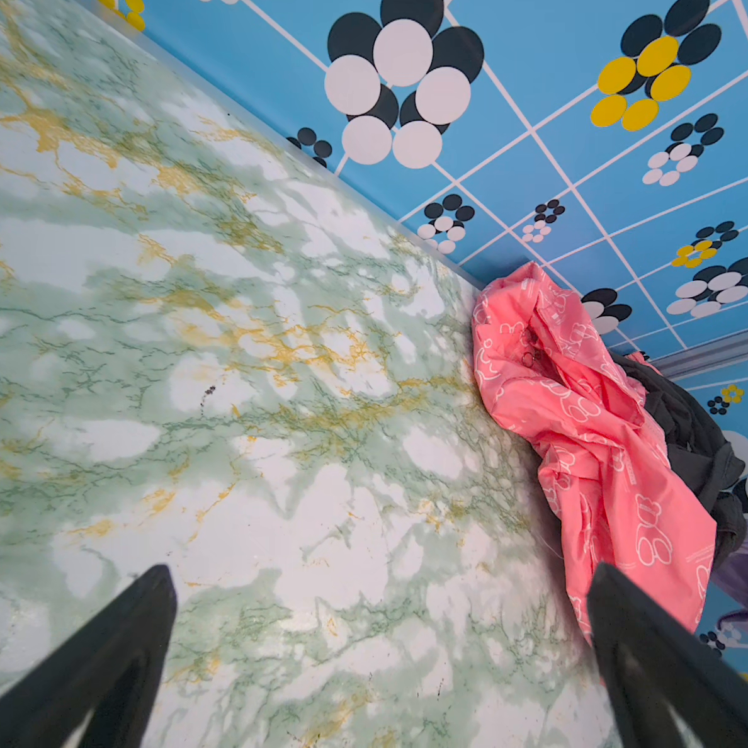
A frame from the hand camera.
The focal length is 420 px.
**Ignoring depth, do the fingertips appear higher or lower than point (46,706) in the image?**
higher

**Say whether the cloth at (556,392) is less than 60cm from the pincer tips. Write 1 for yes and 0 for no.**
1

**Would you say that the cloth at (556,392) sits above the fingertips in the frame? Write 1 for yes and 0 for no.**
1

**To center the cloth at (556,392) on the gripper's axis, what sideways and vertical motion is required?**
20.7cm right and 17.3cm down

